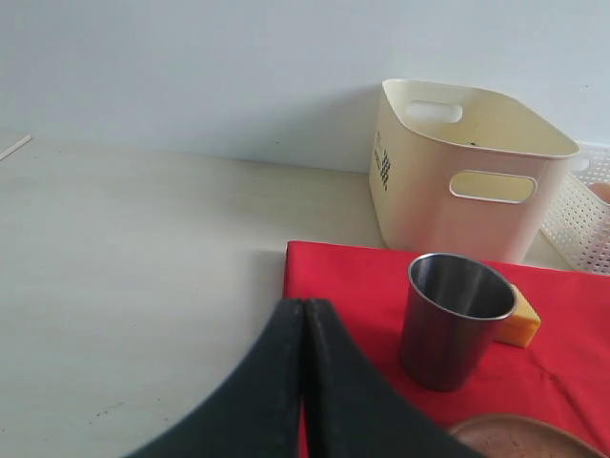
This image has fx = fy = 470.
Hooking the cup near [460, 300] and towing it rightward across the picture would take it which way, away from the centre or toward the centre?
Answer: away from the centre
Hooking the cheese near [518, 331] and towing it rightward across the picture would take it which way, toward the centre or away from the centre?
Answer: away from the centre
